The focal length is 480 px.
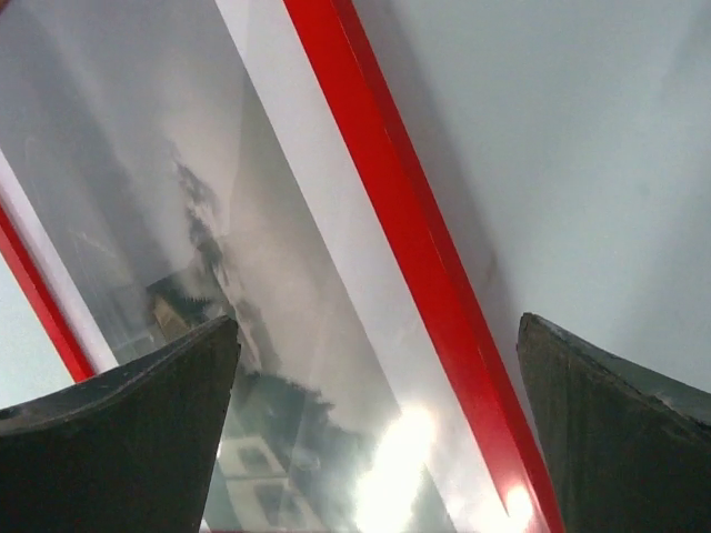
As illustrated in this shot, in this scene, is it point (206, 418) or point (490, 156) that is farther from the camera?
point (490, 156)

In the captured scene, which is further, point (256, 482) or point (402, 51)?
point (256, 482)

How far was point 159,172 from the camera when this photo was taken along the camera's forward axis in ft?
0.937

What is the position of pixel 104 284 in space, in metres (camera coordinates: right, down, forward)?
(-0.179, 0.013, 0.349)

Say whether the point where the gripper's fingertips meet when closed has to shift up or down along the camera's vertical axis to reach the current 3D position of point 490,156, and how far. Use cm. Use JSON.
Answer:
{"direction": "up", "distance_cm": 6.4}

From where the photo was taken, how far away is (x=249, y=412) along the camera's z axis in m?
0.327

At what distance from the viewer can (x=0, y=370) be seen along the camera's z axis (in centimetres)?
49.0

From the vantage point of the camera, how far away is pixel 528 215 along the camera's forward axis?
201 mm

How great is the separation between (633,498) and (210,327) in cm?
10.3

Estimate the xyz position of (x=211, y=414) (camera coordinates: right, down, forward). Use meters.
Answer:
(-0.038, 0.039, 0.127)

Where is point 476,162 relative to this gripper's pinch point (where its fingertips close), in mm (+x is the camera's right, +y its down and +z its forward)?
(45, -62, 53)

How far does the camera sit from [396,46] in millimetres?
201

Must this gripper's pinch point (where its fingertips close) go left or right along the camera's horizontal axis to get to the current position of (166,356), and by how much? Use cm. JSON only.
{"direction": "left", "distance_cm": 4.9}

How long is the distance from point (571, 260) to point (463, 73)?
0.295 ft

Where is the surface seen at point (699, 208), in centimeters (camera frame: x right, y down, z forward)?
(12.9, -2.2, 17.1)

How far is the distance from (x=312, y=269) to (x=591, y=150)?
0.484 feet

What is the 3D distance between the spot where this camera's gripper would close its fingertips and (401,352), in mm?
109

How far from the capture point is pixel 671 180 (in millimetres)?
172

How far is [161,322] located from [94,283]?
0.065 metres

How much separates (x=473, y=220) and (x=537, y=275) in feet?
0.122

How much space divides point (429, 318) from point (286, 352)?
102 millimetres

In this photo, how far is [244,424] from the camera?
0.334m

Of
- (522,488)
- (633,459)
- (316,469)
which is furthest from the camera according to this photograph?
(316,469)

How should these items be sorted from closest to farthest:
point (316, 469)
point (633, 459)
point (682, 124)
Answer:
1. point (633, 459)
2. point (682, 124)
3. point (316, 469)

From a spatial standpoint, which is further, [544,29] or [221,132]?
[221,132]

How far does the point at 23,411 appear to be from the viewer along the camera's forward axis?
0.258 ft

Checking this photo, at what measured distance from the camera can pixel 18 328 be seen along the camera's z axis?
1.445 ft
